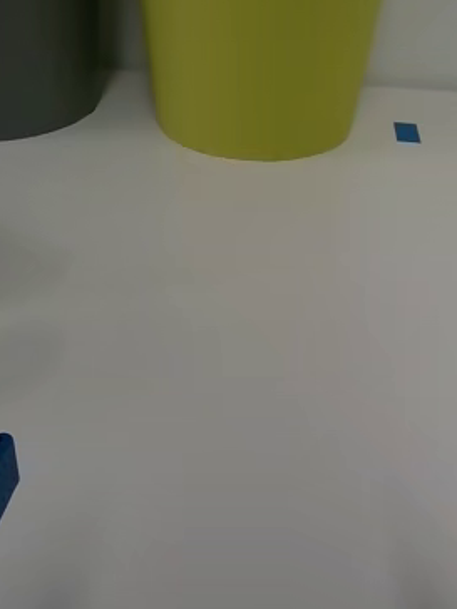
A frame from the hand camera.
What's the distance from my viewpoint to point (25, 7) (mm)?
Roughly 421 millimeters

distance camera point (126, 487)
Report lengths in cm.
Roughly 25.4 centimeters

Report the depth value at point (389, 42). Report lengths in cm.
Roughly 56.9 centimeters

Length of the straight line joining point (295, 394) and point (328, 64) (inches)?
Roughly 9.6 inches

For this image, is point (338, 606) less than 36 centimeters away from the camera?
Yep

